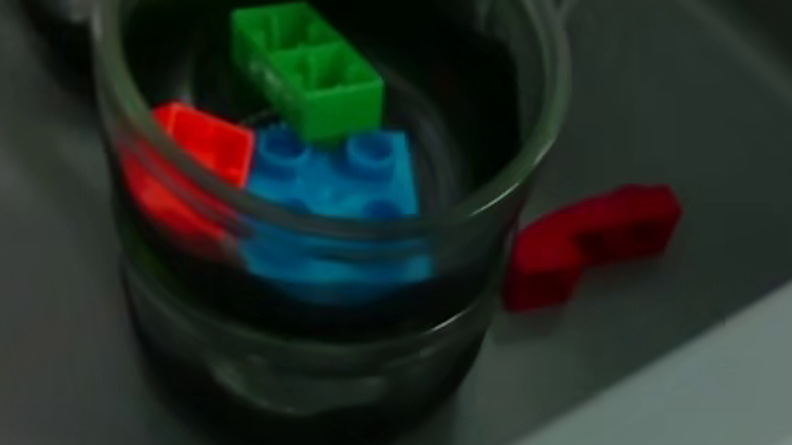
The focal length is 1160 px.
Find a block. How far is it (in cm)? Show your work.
Position in the image: (296, 60)
Opposite edges: (245, 10), (365, 130)
Size in the image = sqrt((365 - 245)**2 + (130 - 10)**2) = 170 px
Physical size ~ 3.3 cm
Distance = focal length * physical size / size in the image = 1160 * 3.3 / 170 = 22.5 cm
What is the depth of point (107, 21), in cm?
18.3
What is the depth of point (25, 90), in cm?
28.8
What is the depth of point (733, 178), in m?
0.316
